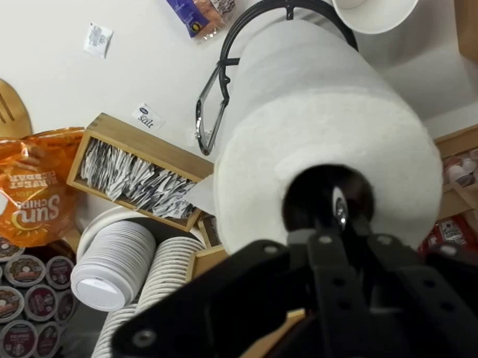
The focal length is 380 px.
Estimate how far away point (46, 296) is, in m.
0.545
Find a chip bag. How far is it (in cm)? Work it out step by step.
Location: (36, 192)
Opposite edges: (24, 137), (37, 246)
Size in the image = √((37 - 24)² + (246 - 137)²) = 110 px
True size ≈ 14.7 cm
Distance = focal length · true size / size in the image = 380 · 14.7 / 110 = 50.8 cm
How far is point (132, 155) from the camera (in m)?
0.486
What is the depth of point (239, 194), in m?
0.168
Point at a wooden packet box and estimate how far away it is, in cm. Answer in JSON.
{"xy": [154, 140], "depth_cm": 53.4}
